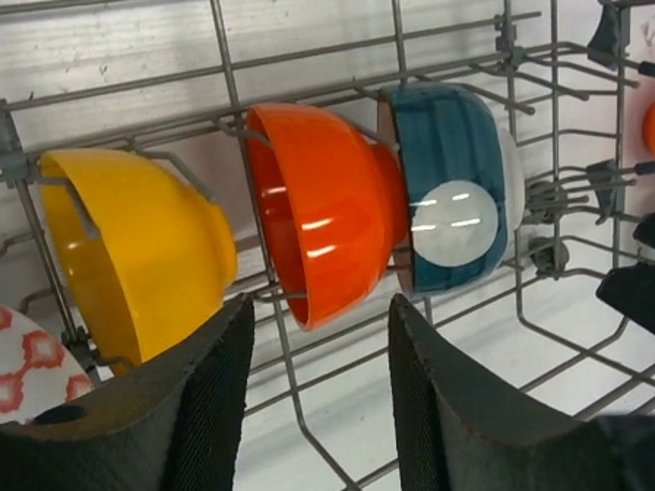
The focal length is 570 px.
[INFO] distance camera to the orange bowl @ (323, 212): 23 centimetres
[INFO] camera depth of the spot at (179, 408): 8 centimetres
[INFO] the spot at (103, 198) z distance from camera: 21 centimetres
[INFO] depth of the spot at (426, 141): 25 centimetres
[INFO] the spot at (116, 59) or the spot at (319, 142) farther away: the spot at (116, 59)
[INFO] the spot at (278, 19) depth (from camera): 33 centimetres
